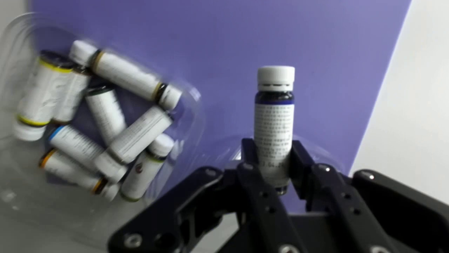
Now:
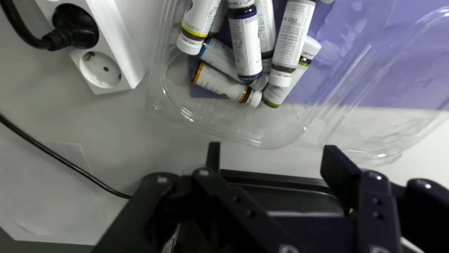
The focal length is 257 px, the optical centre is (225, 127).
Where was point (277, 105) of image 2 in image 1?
[135, 199]
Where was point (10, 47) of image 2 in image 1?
out of view
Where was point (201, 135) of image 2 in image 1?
[60, 226]
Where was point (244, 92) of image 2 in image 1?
[98, 183]
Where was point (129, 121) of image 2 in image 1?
out of view
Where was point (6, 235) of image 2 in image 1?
out of view
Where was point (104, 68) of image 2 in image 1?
out of view
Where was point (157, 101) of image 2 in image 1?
[9, 184]
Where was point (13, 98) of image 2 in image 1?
out of view
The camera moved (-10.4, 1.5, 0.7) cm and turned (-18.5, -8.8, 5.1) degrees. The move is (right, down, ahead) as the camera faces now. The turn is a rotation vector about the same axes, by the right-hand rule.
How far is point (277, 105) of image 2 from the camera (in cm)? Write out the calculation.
Same point in image 1: (135, 199)
Lens distortion: small
With the camera's turn undone = (135, 199) rotated by (18.5, 8.8, -5.1) degrees = (183, 118)
Disparity in x = 183 - 277 = -94 px
Pixels from centre = 183 - 225 = -42 px
Depth = (focal length * move right - pixels from centre * move ahead) / disparity = (257 * (-10.4) - (-42) * 0.7) / (-94) = (-2672.8 - (-29.4)) / (-94) = -2643.4 / (-94) = 28.1 cm
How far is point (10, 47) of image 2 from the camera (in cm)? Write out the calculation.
Same point in image 1: out of view, so can't triangulate
Depth by eye ≈ 28.3 cm
